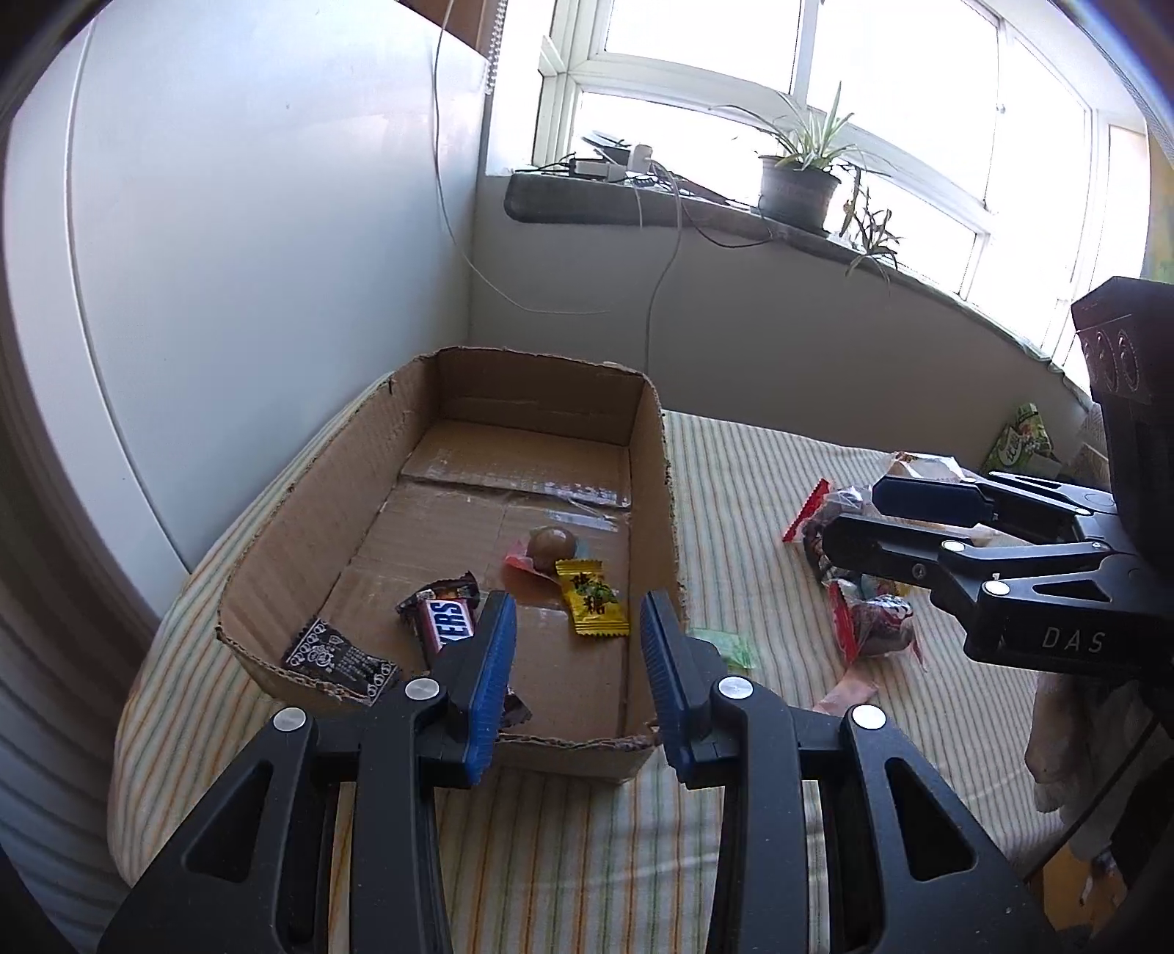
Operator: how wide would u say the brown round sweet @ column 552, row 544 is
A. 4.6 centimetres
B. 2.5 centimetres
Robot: B. 2.5 centimetres
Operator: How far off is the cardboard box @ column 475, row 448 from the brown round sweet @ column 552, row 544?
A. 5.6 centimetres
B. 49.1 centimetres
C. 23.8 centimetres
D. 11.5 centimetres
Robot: D. 11.5 centimetres
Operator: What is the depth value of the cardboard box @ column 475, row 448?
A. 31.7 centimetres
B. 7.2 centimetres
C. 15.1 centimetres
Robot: A. 31.7 centimetres
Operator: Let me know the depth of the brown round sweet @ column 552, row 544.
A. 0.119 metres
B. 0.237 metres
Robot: B. 0.237 metres
